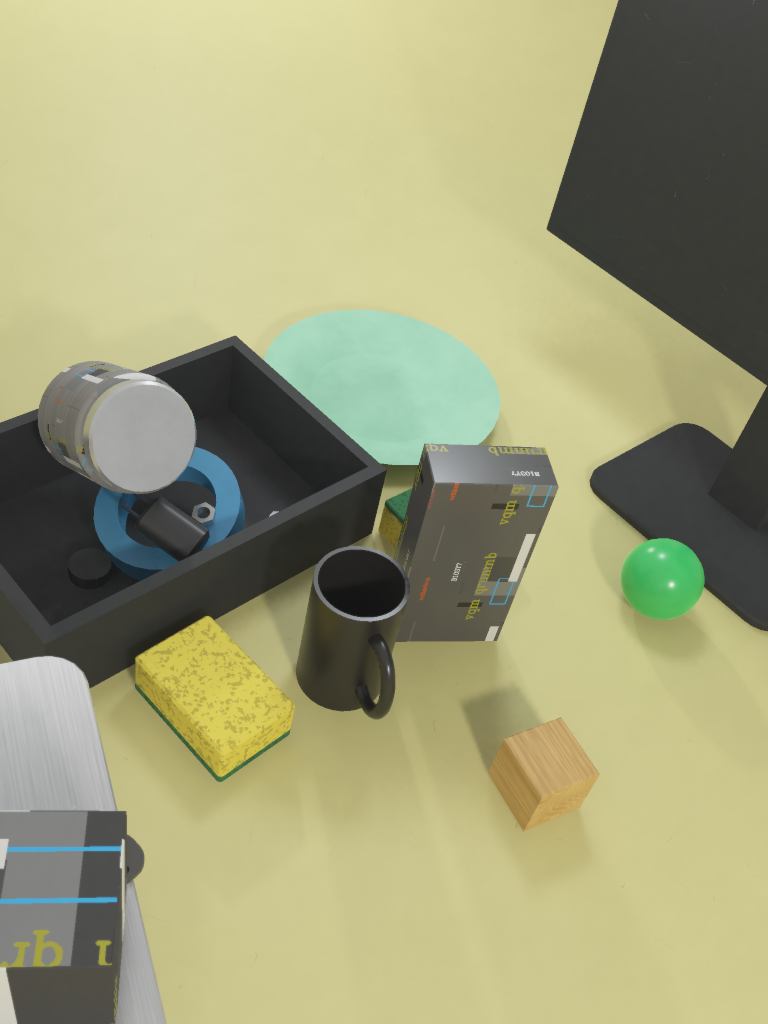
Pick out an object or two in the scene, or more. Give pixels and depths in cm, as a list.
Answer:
- ball (662, 579): 83.8 cm
- block (542, 773): 70.4 cm

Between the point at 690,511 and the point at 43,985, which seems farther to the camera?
the point at 690,511

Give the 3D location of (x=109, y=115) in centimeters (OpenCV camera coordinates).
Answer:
(-34.1, -49.2, 131.8)

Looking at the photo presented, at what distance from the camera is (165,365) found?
2.909 ft

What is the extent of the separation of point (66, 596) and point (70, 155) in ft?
2.178

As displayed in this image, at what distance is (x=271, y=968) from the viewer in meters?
0.634

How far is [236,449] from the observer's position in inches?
36.84

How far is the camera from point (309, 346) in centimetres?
104.1

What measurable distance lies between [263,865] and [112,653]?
0.589 feet

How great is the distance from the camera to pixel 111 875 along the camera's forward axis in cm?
43.1

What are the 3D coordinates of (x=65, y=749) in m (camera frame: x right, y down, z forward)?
(-0.165, 0.123, 0.551)

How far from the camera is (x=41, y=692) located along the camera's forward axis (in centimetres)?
57.2

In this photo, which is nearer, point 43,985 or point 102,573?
point 43,985

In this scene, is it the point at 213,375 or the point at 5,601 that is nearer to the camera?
the point at 5,601

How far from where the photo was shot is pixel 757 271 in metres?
0.855

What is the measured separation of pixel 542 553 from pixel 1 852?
575mm

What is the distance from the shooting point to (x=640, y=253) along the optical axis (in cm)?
93.5

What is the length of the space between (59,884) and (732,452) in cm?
71.8
